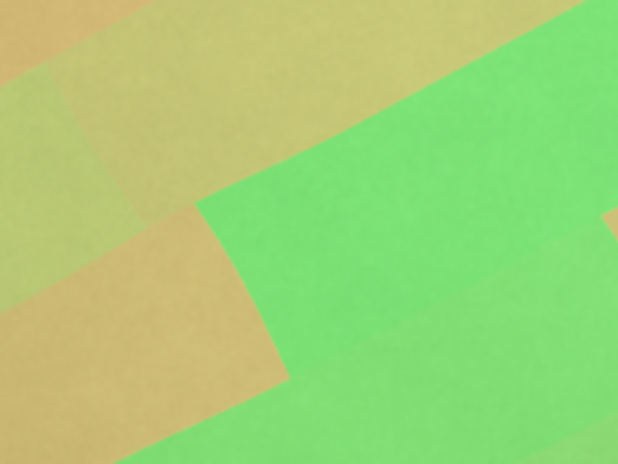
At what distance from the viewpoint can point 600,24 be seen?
0.199m

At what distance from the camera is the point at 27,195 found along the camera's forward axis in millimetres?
232

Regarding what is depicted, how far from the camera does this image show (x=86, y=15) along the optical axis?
224 millimetres

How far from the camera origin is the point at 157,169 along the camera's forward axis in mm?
225

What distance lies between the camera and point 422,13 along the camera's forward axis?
0.207 metres

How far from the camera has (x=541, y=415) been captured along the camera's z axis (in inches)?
8.43
